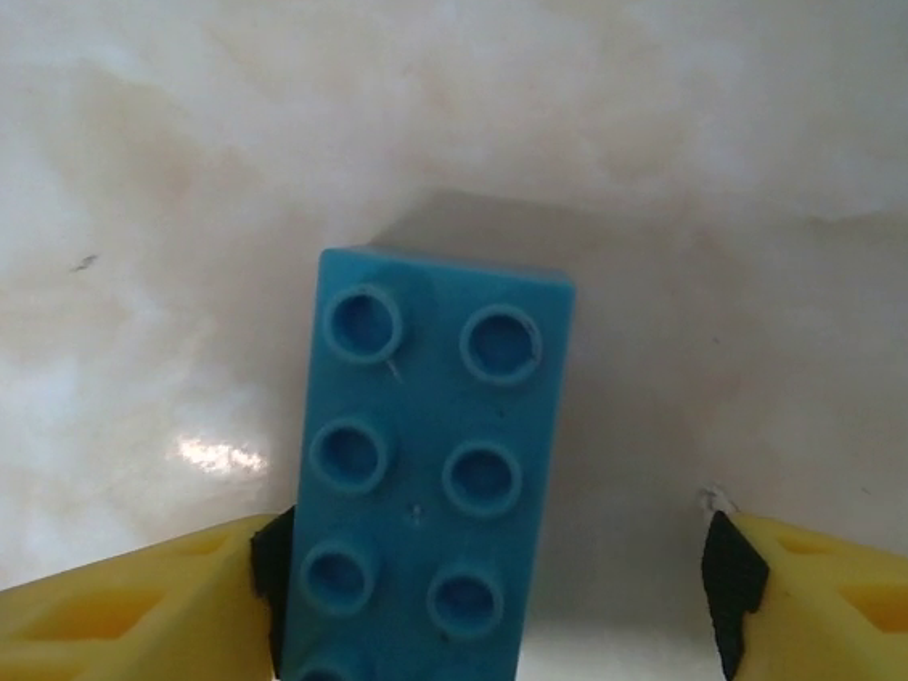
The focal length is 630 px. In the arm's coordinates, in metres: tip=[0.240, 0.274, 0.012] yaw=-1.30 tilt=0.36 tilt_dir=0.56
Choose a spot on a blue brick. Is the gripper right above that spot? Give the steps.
Blue brick: at (426, 447)
Going straight down, the gripper lands at: (502, 545)
Error right in the picture ≈ -0.008 m
Error up in the picture ≈ 0.020 m
Picture right, in the arm's axes = (cos(yaw), sin(yaw)) = (cos(-1.30), sin(-1.30)) = (0.267, -0.964)
Picture up, in the arm's axes = (-sin(yaw), cos(yaw)) = (0.964, 0.267)
Move = error right × picture right + error up × picture up = -0.008 × (0.267, -0.964) + 0.020 × (0.964, 0.267) = (0.017, 0.013) m
New position = tip + move = (0.240, 0.274) + (0.017, 0.013) = (0.257, 0.287) m
Distance to move = √(0.017² + 0.013²) = 0.021 m
Lined up (within 0.02 m)? 0.021 ≥ 0.02, so no
